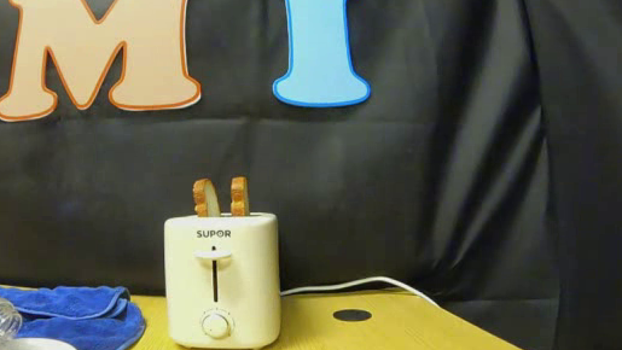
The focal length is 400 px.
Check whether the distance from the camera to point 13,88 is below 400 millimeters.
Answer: no
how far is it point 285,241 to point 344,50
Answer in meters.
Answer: roughly 0.412 meters
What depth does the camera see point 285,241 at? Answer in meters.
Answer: 0.663 meters, roughly.
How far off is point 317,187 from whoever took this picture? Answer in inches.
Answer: Depth: 26.2 inches.
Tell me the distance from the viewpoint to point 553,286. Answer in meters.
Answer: About 0.589 meters.
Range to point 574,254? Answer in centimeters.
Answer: Approximately 55.6 centimeters.
